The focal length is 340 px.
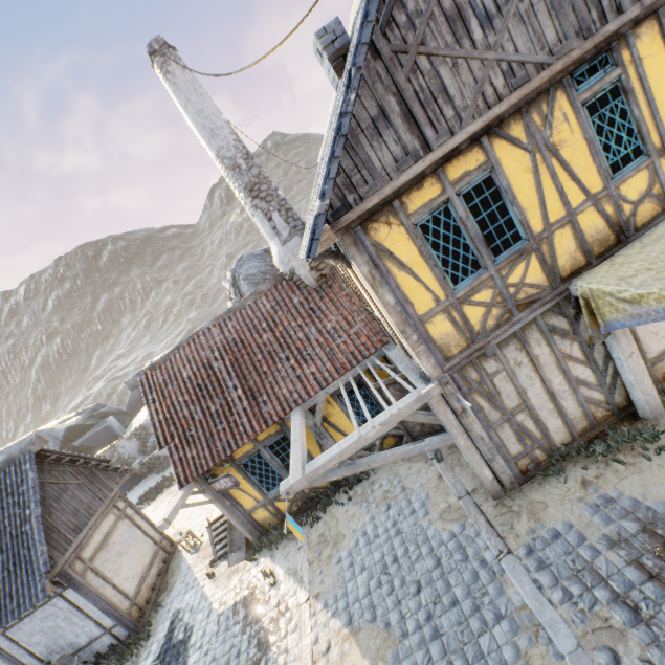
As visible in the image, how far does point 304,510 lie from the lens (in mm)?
9260

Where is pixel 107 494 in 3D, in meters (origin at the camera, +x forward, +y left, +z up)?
(11.35, 7.62, -5.49)

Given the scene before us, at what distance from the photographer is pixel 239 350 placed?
9.68 metres

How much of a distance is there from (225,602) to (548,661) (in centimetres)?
747

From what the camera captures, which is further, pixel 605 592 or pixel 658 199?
pixel 658 199

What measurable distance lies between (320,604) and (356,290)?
21.9ft

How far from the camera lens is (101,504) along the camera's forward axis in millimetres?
10953

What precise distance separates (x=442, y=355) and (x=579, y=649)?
4117 millimetres

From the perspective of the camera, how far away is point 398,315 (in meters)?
5.44

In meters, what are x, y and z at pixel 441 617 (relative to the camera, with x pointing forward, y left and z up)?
(5.46, -1.78, -4.65)

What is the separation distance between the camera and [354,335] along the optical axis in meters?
8.65

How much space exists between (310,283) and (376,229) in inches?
187

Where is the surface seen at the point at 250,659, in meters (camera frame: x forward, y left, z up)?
(6.87, 1.67, -6.71)

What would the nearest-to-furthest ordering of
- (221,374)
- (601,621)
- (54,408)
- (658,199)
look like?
(601,621)
(658,199)
(221,374)
(54,408)

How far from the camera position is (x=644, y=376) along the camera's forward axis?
5.73 metres

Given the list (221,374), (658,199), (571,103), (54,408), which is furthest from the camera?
(54,408)

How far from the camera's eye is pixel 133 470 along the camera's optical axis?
1255 cm

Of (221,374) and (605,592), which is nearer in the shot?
(605,592)

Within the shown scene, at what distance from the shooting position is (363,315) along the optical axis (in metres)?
8.82

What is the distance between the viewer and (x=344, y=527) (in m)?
8.30

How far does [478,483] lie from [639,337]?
409 cm

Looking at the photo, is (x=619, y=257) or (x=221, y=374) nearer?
(x=619, y=257)

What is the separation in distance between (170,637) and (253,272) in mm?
13776
